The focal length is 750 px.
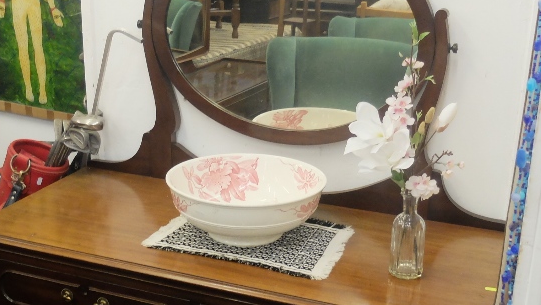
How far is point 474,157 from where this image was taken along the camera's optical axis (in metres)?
1.79

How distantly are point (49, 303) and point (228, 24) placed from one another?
31.9 inches

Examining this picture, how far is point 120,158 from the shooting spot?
2188mm

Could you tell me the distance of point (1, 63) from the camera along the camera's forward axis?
2287 millimetres

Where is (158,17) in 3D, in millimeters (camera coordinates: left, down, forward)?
(293, -351, 1964)

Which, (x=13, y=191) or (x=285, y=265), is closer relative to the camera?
(x=285, y=265)

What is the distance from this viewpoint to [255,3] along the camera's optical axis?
184 cm

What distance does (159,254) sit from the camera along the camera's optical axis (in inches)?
65.0

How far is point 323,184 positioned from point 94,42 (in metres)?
0.84

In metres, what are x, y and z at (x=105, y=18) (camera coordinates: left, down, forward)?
(0.46, -0.37, 2.08)

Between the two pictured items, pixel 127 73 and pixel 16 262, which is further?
pixel 127 73

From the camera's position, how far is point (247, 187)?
188cm

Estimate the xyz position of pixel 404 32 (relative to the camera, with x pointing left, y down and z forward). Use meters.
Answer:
(-0.31, -0.27, 1.74)

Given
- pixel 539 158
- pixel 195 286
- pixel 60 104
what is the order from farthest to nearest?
pixel 60 104, pixel 195 286, pixel 539 158

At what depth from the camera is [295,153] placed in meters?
1.94

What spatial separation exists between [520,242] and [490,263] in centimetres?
82

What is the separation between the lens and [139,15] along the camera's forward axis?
2031 mm

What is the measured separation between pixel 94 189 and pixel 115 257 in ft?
1.41

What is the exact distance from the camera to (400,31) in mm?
1744

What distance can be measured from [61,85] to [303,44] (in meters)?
0.82

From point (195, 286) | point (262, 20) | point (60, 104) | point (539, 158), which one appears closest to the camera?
point (539, 158)

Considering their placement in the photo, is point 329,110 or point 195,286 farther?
point 329,110

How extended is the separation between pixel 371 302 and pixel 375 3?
2.29ft
